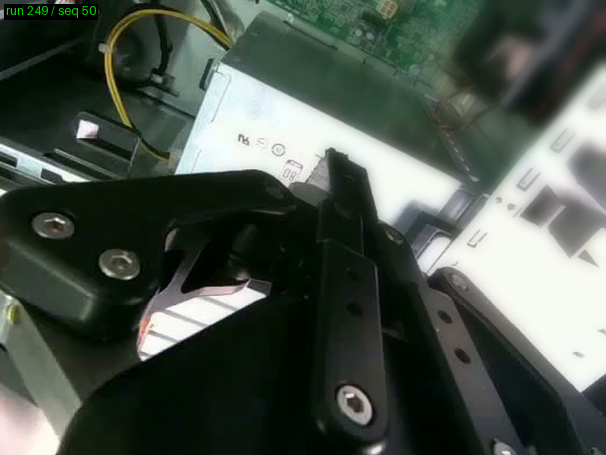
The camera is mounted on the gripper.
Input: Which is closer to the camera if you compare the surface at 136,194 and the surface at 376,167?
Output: surface at 136,194
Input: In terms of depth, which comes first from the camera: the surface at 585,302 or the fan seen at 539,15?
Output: fan seen at 539,15
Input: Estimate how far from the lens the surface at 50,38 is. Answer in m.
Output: 0.286
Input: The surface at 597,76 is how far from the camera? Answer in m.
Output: 0.179
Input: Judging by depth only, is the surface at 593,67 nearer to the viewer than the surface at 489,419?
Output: No.
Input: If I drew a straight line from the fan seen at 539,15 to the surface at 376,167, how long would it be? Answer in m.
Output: 0.102
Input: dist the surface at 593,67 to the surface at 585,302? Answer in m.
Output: 0.362
